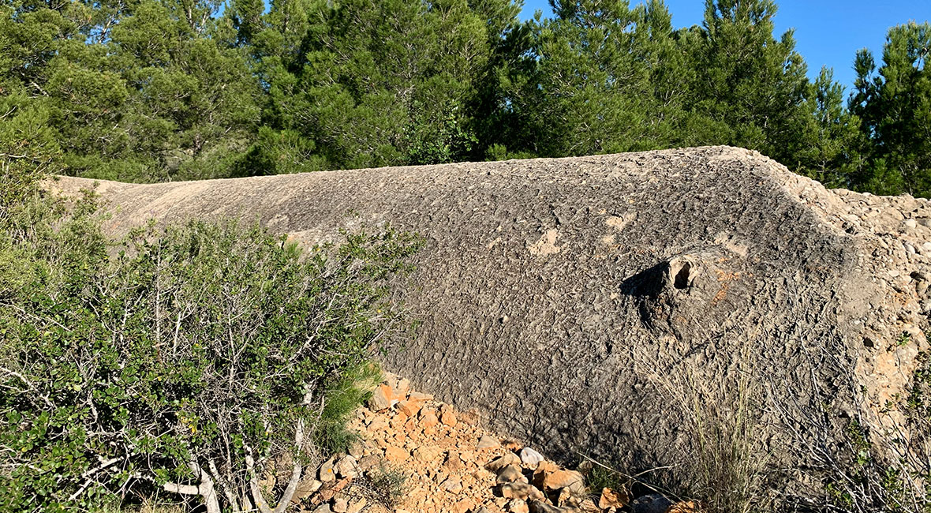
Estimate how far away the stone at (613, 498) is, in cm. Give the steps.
Edge pixels: (598, 499), (629, 499)
Real size ≈ 18.6 cm
Apparent size = 629 - 598 = 31 px
Focal length ≈ 670 px
Distance from the camera = focal length * real size / apparent size = 670 * 18.6 / 31 = 402.0 cm
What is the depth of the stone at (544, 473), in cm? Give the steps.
Edge pixels: (552, 462), (534, 485)
Real size ≈ 19.0 cm
Apparent size = sqrt((552 - 534)^2 + (485 - 462)^2) = 29 px
Distance from the camera = focal length * real size / apparent size = 670 * 19.0 / 29 = 439.0 cm
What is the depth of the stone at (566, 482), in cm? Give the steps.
Edge pixels: (543, 479), (584, 485)
Real size ≈ 26.3 cm
Apparent size = sqrt((584 - 543)^2 + (485 - 479)^2) = 41 px
Distance from the camera = focal length * real size / apparent size = 670 * 26.3 / 41 = 429.8 cm
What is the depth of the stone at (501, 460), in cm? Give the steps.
Edge pixels: (485, 467), (518, 456)
Real size ≈ 24.1 cm
Apparent size = sqrt((518 - 485)^2 + (467 - 456)^2) = 35 px
Distance from the camera = focal length * real size / apparent size = 670 * 24.1 / 35 = 461.3 cm
